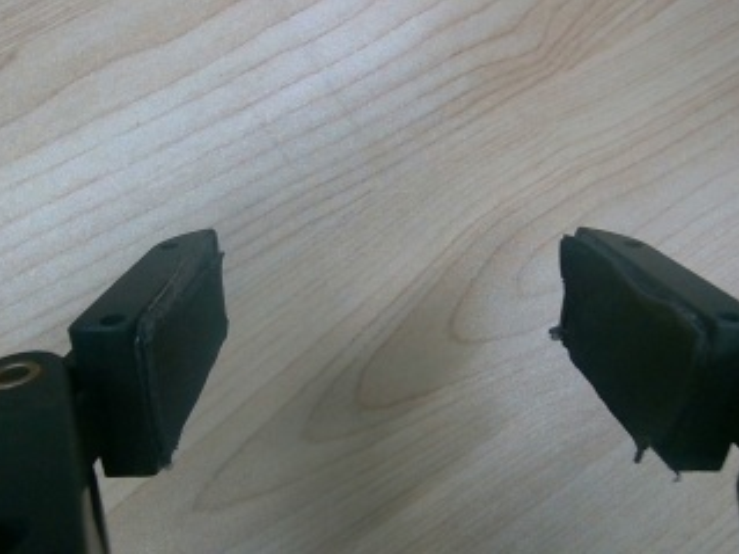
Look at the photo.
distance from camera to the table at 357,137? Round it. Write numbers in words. Fourteen centimetres.
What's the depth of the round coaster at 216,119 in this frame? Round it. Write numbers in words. Not in this picture.
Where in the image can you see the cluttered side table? Not visible.
